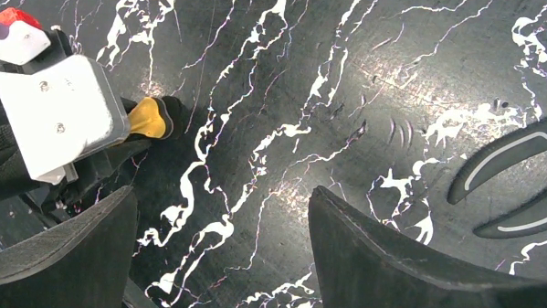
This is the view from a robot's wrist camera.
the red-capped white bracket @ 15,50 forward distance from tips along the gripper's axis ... 0.056 meters.
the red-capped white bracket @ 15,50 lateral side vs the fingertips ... Left.
